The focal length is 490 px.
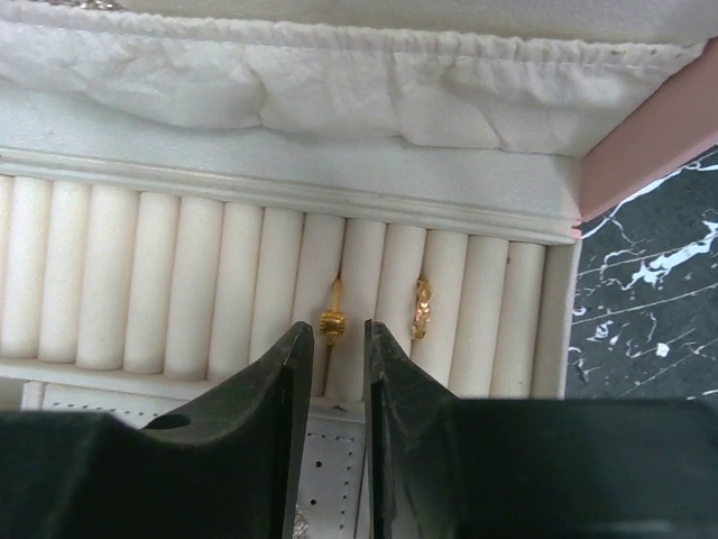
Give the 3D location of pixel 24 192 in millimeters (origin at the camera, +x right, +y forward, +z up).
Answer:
(-109, 157, 25)

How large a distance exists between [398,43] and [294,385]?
0.258 feet

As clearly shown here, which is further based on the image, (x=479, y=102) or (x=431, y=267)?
(x=431, y=267)

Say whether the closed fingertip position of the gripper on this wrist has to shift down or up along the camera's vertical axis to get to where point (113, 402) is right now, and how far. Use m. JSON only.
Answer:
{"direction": "down", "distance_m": 0.022}

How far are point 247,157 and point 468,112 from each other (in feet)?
0.214

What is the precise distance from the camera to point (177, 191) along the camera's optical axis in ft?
0.502

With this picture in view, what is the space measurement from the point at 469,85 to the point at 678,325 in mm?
182

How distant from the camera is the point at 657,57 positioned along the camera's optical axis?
0.313 ft

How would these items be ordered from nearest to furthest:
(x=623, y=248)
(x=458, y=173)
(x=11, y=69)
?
(x=11, y=69) → (x=458, y=173) → (x=623, y=248)

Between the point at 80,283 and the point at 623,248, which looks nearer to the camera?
the point at 80,283

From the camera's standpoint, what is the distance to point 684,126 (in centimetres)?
9.9

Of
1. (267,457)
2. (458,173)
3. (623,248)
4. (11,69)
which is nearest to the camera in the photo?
(267,457)

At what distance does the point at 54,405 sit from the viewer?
5.86 inches

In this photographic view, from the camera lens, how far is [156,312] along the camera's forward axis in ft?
0.517

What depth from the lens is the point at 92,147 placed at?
14.5 cm

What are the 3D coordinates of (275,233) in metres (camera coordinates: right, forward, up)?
(-0.027, 0.158, 0.012)

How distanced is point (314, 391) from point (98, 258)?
0.082m

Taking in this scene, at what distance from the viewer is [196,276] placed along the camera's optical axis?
0.157 meters

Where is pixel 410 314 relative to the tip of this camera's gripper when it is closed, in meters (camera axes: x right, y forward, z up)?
(0.024, 0.009, 0.004)

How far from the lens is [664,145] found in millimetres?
105

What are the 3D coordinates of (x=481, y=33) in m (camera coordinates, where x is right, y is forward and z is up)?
(0.025, 0.098, 0.047)

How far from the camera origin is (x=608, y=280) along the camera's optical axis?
224mm

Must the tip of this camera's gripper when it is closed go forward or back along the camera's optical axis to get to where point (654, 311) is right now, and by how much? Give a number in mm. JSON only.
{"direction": "forward", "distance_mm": 75}

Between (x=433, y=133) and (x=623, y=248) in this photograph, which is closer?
(x=433, y=133)

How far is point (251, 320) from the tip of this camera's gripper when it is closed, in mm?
29

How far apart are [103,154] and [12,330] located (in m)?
0.066
